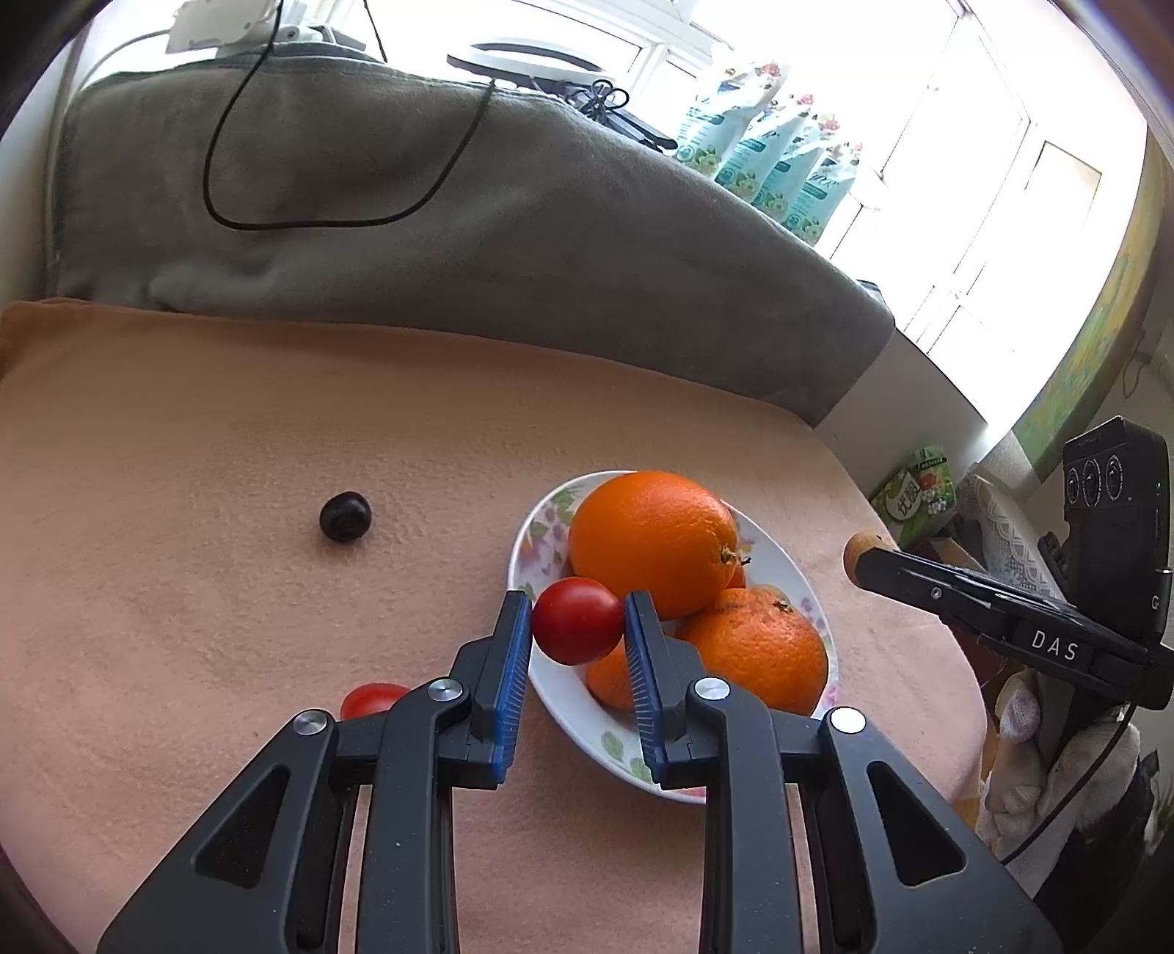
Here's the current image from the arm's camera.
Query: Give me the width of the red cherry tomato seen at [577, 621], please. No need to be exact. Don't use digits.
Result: one inch
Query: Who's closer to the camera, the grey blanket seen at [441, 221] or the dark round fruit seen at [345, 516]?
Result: the dark round fruit
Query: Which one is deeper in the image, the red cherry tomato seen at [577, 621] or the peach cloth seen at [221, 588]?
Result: the peach cloth
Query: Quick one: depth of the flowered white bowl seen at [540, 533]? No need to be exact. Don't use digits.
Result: eight inches
